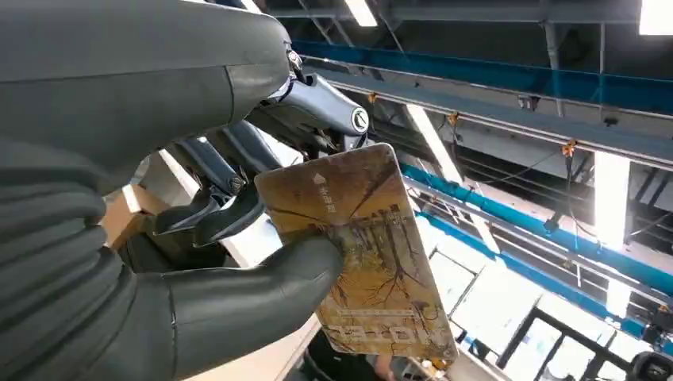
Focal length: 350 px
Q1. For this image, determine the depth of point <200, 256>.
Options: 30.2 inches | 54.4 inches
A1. 30.2 inches

